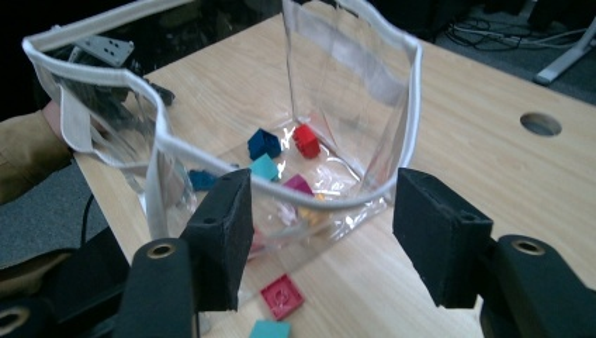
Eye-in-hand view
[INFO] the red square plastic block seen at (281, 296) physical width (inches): 1
